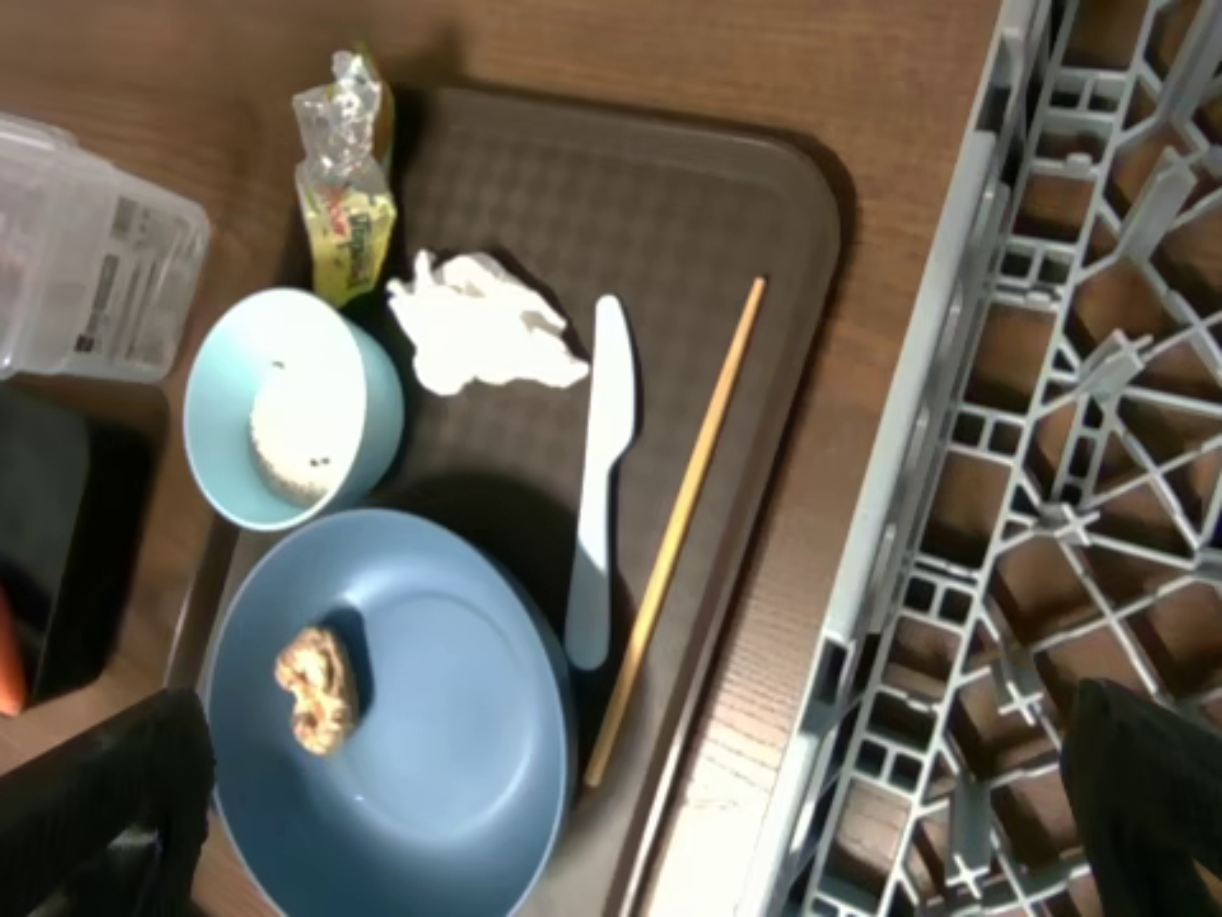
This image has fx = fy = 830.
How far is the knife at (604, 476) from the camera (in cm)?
38.2
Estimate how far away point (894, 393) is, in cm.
24.9
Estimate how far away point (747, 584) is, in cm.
35.9
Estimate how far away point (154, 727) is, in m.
0.081
